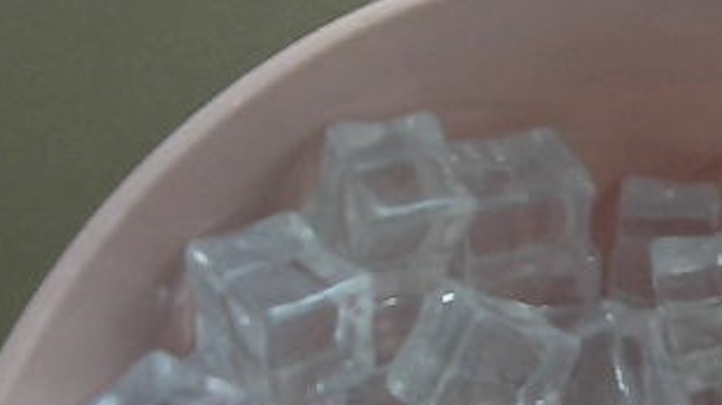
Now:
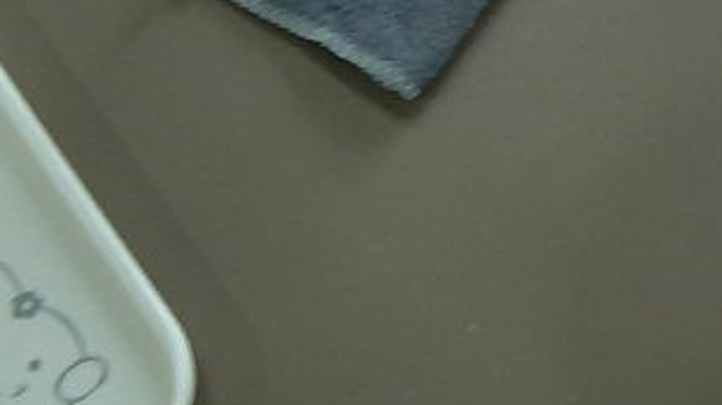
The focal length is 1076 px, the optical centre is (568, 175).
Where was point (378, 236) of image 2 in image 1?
out of view
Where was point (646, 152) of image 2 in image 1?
[89, 207]
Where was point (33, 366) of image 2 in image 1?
out of view
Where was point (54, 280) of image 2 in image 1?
out of view
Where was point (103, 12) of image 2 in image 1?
out of view
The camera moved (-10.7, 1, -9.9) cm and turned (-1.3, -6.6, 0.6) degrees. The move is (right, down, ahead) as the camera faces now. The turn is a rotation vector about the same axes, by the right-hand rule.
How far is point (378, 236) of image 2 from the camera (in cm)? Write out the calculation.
Same point in image 1: out of view, so can't triangulate
Depth ~ 36.0 cm
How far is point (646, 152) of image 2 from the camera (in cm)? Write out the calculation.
Same point in image 1: (89, 207)
Lens distortion: small
With the camera's turn undone = (89, 207) rotated by (1.3, 6.6, -0.6) degrees = (231, 186)
Shift in x = 231 - 646 = -415 px
Pixels from centre = 231 - 568 = -337 px
Depth = (focal length * move right - pixels from centre * move ahead) / shift = (1076 * (-10.7) - (-337) * (-9.9)) / (-415) = (-11513.2 - 3336.3) / (-415) = -14849.5 / (-415) = 35.8 cm
